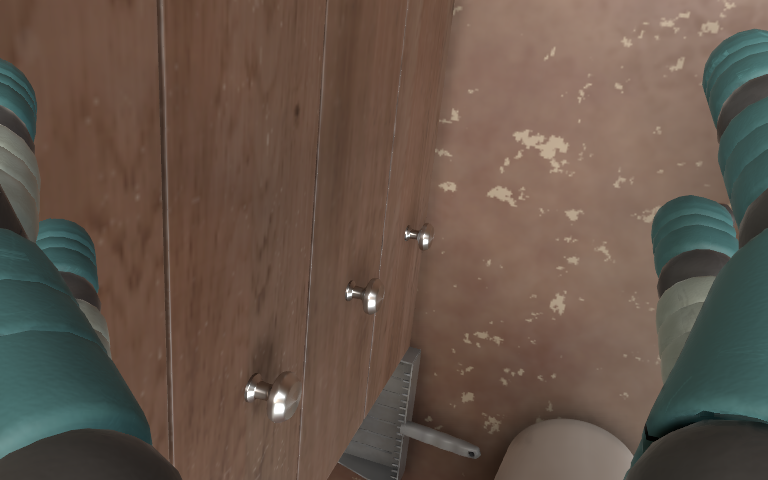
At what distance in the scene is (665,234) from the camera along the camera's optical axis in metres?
0.129

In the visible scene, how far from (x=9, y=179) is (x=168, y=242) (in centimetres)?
21.4

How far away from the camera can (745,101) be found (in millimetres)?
94

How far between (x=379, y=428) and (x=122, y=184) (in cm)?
87.2

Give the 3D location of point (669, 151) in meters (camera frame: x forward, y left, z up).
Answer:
(0.771, -0.364, 0.113)

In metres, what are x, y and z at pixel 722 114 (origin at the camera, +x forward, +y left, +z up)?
(0.098, -0.055, 0.020)

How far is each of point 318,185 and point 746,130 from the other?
1.226 feet

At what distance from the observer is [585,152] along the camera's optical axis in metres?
0.804

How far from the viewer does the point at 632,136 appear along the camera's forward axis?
2.557 ft

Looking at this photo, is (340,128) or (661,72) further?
(661,72)

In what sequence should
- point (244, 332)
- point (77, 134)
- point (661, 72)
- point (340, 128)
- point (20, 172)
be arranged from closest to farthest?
1. point (20, 172)
2. point (77, 134)
3. point (244, 332)
4. point (340, 128)
5. point (661, 72)

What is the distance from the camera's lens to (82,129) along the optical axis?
22.4 cm

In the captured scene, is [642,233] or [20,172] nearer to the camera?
[20,172]

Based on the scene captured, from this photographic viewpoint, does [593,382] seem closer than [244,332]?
No

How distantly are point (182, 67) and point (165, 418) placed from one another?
0.178 metres

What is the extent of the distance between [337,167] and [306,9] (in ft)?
0.439

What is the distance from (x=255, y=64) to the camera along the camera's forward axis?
1.083 feet

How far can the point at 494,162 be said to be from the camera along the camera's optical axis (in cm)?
84.7

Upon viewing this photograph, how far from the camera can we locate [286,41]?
35.8cm

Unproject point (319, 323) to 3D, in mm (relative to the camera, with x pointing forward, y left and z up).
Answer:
(508, 54, -70)

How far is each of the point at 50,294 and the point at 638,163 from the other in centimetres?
81.8

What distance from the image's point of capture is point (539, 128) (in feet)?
2.669

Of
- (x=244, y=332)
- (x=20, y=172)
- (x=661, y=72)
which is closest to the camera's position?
(x=20, y=172)
